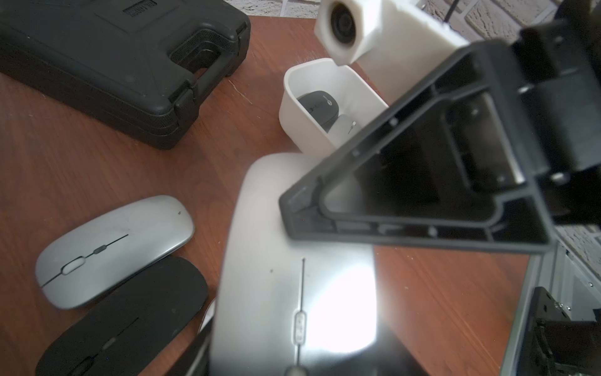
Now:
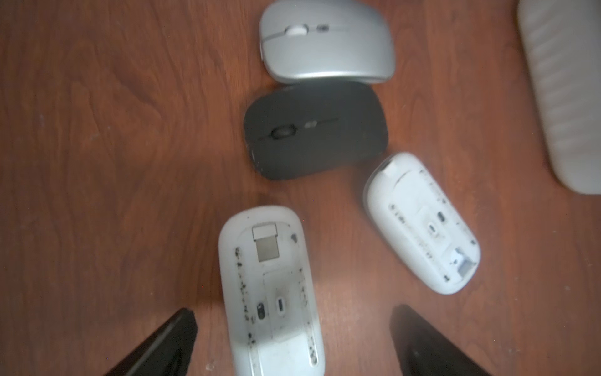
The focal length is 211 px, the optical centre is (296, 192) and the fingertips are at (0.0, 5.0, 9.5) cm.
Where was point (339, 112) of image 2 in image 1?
[139, 308]
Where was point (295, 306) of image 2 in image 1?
out of view
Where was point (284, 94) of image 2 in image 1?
[73, 330]
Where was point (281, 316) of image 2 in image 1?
out of view
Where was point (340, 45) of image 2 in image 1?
[123, 250]
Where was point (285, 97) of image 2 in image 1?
[73, 333]
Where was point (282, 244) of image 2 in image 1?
out of view
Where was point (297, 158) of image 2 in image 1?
out of view
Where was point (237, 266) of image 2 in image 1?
out of view
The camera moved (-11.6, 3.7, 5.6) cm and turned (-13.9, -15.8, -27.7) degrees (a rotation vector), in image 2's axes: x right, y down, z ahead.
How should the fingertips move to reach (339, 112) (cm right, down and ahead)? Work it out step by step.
In image 1: (139, 308)
Lens distortion: small
Without the rotation = (139, 308) rotated by (13.9, 15.8, 27.7) degrees = (203, 183)
Parallax in x = 203 − 339 = -136 px
Pixels from centre = 203 − 296 = -93 px
Depth = (focal length × move right − pixels from centre × move ahead) / parallax = (211 × (-11.6) − (-93) × 5.6) / (-136) = (-2447.6 − (-520.8)) / (-136) = -1926.8 / (-136) = 14.2 cm
Right of the camera ≈ 2.9 cm
Down from the camera ≈ -5.1 cm
Offset = (right, down, depth) − fingertips = (2.9, -5.1, 14.2) − (0.0, 5.0, 9.5) = (2.9, -10.1, 4.7) cm
Between the fingers? no
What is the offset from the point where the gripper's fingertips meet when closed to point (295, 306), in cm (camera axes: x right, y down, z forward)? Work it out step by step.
In image 1: out of view, so can't triangulate
Estimated depth ≈ 12.0 cm
Right of the camera ≈ -0.1 cm
Down from the camera ≈ 6.0 cm
Offset = (right, down, depth) − fingertips = (-0.1, 6.0, 12.0) − (0.0, 5.0, 9.5) = (-0.1, 1.0, 2.5) cm
Between the fingers? no
